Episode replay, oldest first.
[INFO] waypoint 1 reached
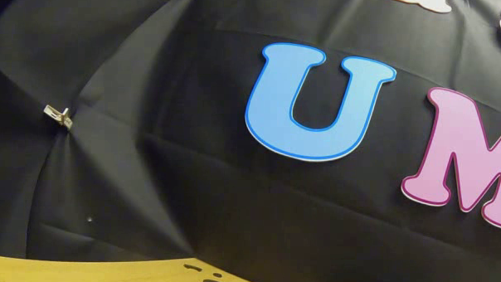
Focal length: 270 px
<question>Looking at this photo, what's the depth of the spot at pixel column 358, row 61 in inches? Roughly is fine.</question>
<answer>25</answer>
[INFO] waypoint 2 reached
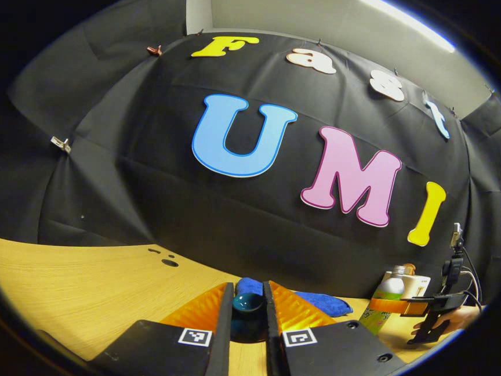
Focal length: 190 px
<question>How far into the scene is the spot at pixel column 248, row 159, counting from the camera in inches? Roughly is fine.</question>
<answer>24</answer>
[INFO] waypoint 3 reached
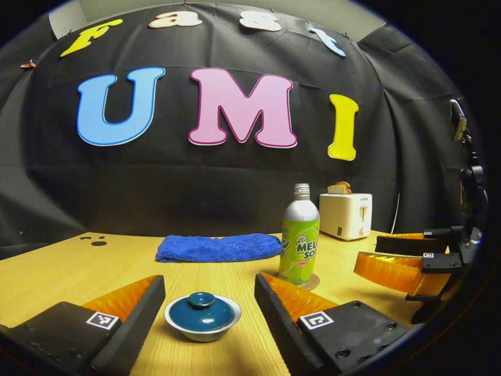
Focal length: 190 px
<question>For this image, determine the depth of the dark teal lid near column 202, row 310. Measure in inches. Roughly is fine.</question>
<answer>5</answer>
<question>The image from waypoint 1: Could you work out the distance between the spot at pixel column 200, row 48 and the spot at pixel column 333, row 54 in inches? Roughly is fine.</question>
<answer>16</answer>
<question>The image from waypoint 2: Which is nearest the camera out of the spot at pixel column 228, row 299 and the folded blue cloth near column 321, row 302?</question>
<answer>spot at pixel column 228, row 299</answer>
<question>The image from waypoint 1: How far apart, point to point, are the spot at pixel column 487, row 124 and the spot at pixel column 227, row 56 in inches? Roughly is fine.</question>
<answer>29</answer>
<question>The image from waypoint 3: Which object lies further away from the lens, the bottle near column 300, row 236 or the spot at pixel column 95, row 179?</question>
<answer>spot at pixel column 95, row 179</answer>
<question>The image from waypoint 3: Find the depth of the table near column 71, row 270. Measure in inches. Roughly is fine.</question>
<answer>8</answer>
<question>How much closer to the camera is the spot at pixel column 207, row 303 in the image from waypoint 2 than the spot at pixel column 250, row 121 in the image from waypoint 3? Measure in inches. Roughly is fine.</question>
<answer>19</answer>
